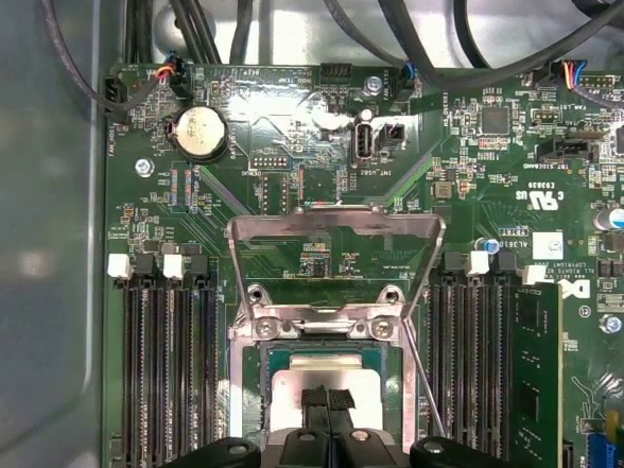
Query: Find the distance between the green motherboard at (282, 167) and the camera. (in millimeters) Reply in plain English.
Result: From where the picture was taken, the green motherboard at (282, 167) is about 178 millimeters away.
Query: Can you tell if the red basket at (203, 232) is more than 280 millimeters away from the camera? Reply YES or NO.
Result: There isn't a red basket in this view.
